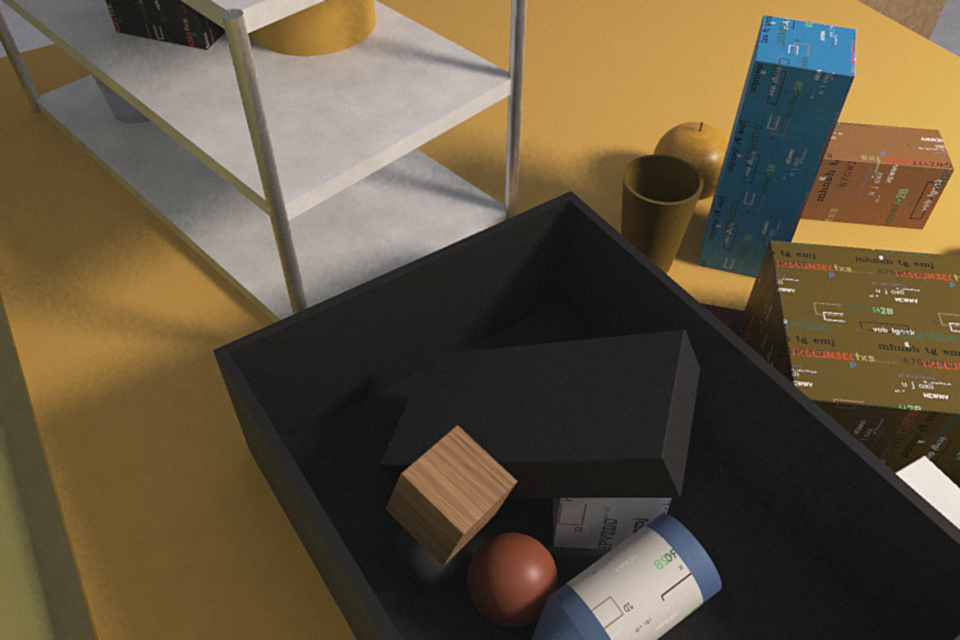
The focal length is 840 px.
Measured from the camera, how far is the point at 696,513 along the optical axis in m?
0.606

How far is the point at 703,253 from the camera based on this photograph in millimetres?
769

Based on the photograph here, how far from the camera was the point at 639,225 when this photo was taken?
2.363 feet

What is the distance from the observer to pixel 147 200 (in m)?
0.819

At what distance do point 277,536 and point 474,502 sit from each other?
193 mm

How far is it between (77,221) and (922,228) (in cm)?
82.6

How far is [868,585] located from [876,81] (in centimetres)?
67.5

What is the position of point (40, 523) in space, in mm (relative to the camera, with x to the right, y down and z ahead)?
(-357, 165, 678)

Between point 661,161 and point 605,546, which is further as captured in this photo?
point 661,161

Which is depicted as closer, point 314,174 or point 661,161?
point 314,174

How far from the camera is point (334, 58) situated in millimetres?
721

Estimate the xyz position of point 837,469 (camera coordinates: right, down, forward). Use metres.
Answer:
(0.224, 0.094, 0.523)

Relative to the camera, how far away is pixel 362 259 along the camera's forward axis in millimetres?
765

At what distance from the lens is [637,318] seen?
646 millimetres

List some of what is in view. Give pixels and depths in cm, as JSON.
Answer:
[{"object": "ball", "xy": [511, 579], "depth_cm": 51.3}, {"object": "cup", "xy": [656, 218], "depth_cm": 70.5}]

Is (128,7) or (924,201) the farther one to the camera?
(924,201)

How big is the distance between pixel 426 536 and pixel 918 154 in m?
0.593

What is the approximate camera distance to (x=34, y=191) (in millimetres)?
850
